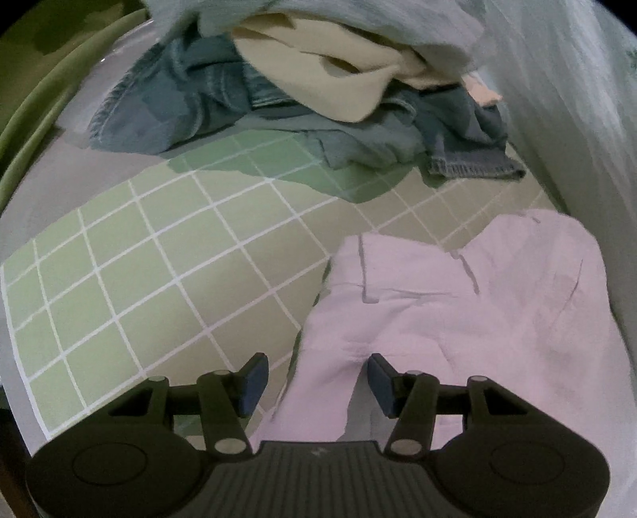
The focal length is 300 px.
> For this image, determine the depth of the spot at pixel (288, 282). [cm] A rough figure will do.
17 centimeters from the camera.
> How far back from the lens is the mat seen at (139, 279), in cm? A rough figure will do.
Maybe 14 centimeters.
> Let me check the distance from the mat seen at (139, 279) to the spot at pixel (327, 116). [cm] A rough figure will do.
Roughly 15 centimeters in a straight line.
> Is it the spot at pixel (327, 116) or the spot at pixel (389, 107) that's farther from the camera?
The spot at pixel (389, 107), by depth.
> What's the depth to the spot at pixel (288, 283), in cm? A rough figure will do.
Close to 17 centimeters.
